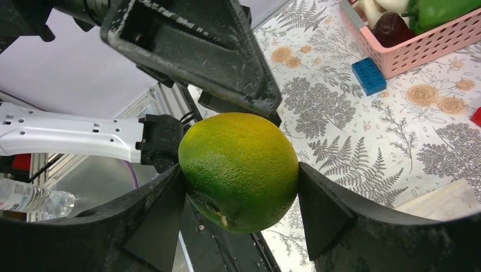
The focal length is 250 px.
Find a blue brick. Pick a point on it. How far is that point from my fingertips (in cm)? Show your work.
Where the fingertips would meet: at (241, 169), depth ≈ 14.9 cm
Blue brick: at (368, 73), depth ≈ 41.3 cm
Ahead = object depth - fingertip depth = 41.3 - 14.9 = 26.4 cm
Right of the fingertips ≈ 21.4 cm
Down from the fingertips ≈ -12.8 cm
Straight-line distance = sqrt(ahead^2 + right^2 + down^2) = sqrt(26.4^2 + 21.4^2 + (-12.8)^2) = 36.3 cm
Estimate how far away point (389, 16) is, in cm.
36.5
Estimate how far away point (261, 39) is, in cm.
58.9
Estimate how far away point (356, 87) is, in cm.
43.4
